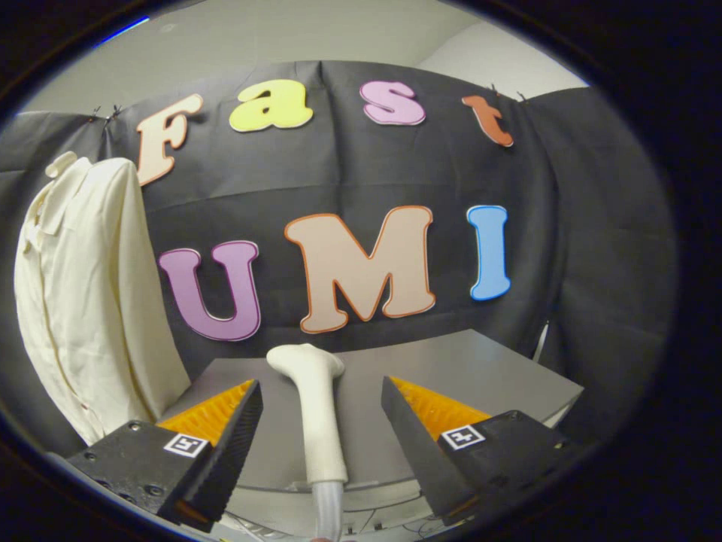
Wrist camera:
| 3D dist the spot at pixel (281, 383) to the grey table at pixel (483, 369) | 32.4 cm |
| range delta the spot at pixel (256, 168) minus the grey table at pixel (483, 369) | 15.8 cm |
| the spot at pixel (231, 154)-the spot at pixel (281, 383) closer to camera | the spot at pixel (281, 383) |
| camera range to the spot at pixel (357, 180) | 52.0 cm |
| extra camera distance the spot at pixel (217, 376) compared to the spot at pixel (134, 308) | 14.4 cm |
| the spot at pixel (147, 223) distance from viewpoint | 44.1 cm |
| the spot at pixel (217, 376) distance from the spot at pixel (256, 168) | 51.1 cm |
